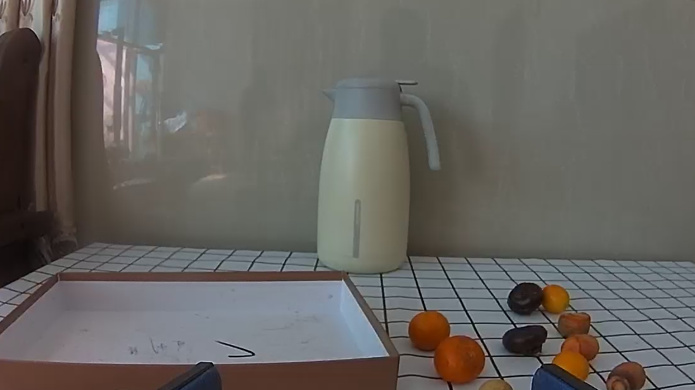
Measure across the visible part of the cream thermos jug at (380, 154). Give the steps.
Actual span ≈ 27.2 cm
Opposite edges: (374, 272), (384, 79)
Apparent span = sqrt((384 - 374)^2 + (272 - 79)^2) = 193 px
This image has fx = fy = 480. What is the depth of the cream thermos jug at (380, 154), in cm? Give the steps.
Distance = focal length * actual span / apparent span = 480 * 27.2 / 193 = 67.6 cm
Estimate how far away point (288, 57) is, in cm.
73.7
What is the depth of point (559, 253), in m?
0.820
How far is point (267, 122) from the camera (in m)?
0.763
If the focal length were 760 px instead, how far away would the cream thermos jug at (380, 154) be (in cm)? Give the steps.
Distance = focal length * actual span / apparent span = 760 * 27.2 / 193 = 107.1 cm
